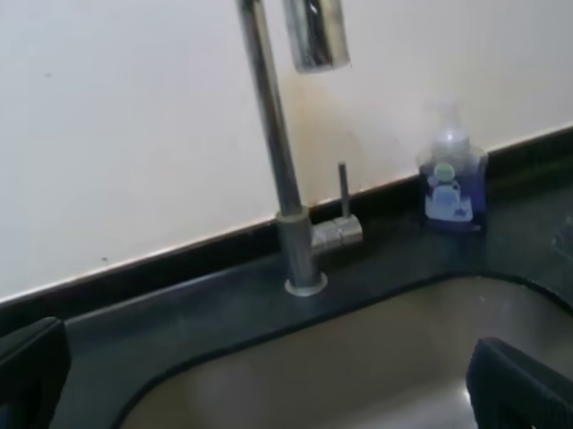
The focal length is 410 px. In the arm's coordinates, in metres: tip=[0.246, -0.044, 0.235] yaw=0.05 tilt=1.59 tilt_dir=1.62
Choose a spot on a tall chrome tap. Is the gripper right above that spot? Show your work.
Tall chrome tap: at (280, 152)
Spot straight below the gripper: below the picture
Offset right in the picture ~ -0.013 m
Offset up in the picture ~ 0.327 m
Picture right, in the arm's axes = (cos(yaw), sin(yaw)) = (cos(0.05), sin(0.05)) = (0.999, 0.050)
Picture up, in the arm's axes = (-sin(yaw), cos(yaw)) = (-0.050, 0.999)
Move = offset right * picture right + offset up * picture up = -0.013 * (0.999, 0.050) + 0.327 * (-0.050, 0.999) = (-0.029, 0.326) m
Goal = tip + move = (0.246, -0.044) + (-0.029, 0.326) = (0.217, 0.282) m
Distance to move = sqrt((-0.029)**2 + 0.326**2) = 0.327 m
Lined up (within 0.02 m)? 0.327 >= 0.02, so no
